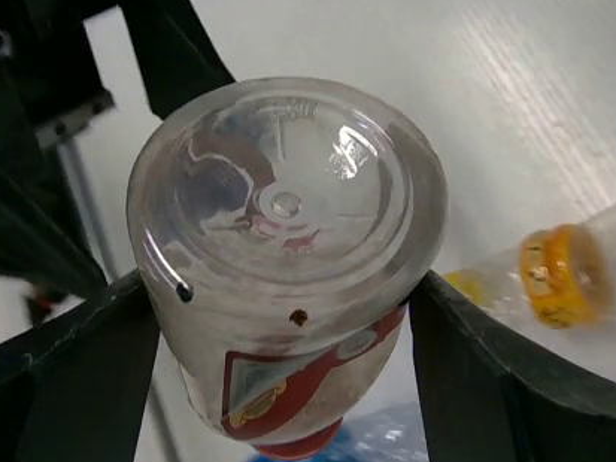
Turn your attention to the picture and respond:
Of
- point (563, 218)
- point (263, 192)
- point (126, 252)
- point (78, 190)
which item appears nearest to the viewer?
point (263, 192)

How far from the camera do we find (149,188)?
0.352 ft

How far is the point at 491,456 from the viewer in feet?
0.27

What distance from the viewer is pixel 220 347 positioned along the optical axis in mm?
110

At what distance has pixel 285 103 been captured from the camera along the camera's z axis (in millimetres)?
123

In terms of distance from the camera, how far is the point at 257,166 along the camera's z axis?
0.370 ft

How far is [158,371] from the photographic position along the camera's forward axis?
1.758 feet

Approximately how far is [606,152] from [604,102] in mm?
31

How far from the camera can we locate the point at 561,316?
0.31m

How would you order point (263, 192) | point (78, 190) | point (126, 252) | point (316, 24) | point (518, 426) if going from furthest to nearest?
point (78, 190) → point (126, 252) → point (316, 24) → point (263, 192) → point (518, 426)

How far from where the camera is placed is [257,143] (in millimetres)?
116

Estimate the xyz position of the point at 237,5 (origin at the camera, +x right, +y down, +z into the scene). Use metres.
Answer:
(-0.063, -0.203, 0.517)

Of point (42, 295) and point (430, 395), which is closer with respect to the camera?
point (430, 395)

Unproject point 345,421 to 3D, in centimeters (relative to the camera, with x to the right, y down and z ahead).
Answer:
(2.7, 13.6, 42.5)

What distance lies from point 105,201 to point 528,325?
42.7 centimetres

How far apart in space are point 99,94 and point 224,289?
19.9cm

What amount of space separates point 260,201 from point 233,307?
21mm

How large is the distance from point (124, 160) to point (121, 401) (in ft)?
1.65

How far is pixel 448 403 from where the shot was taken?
107 mm

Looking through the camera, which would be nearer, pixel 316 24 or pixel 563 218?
pixel 563 218

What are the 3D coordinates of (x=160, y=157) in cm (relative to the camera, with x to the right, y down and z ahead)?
(-2.9, -1.4, 11.3)

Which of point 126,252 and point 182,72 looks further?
point 126,252

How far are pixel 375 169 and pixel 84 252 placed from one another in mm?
117
